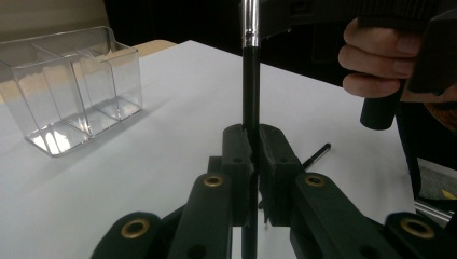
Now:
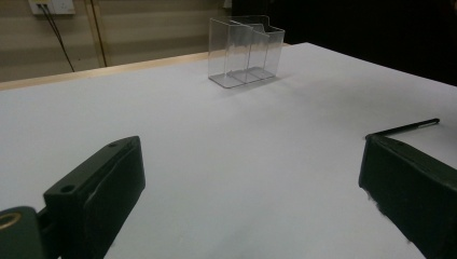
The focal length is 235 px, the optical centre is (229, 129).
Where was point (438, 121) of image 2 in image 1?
[329, 146]
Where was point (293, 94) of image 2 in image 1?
[165, 140]
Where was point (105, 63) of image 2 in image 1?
out of view
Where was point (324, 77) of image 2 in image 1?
[209, 96]
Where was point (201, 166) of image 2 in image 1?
out of view
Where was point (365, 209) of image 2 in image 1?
out of view
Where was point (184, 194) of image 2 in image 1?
out of view
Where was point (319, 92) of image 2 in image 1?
[201, 127]
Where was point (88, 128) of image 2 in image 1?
out of view
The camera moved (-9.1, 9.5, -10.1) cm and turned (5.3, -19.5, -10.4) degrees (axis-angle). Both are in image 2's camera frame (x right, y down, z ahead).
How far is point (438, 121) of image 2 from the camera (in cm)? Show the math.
In image 1: (329, 146)
Lens distortion: small
Without the rotation = (329, 146) rotated by (-5.3, 19.5, 10.4) degrees = (438, 206)
Parallax in y = 206 − 121 = 85 px
Pixels from centre = 206 − 129 = 77 px
Depth = (focal length × move down − pixels from centre × move ahead) / parallax = (235 × 9.5 − 77 × (-10.1)) / 85 = (2232.5 − (-777.7)) / 85 = 3010.2 / 85 = 35.4 cm
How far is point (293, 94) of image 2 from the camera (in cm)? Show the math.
In image 1: (165, 140)
Lens distortion: small
Without the rotation = (165, 140) rotated by (-5.3, 19.5, 10.4) degrees = (243, 157)
Parallax in y = 157 − 94 = 63 px
Pixels from centre = 157 − 129 = 28 px
Depth = (focal length × move down − pixels from centre × move ahead) / parallax = (235 × 9.5 − 28 × (-10.1)) / 63 = (2232.5 − (-282.8)) / 63 = 2515.3 / 63 = 39.9 cm
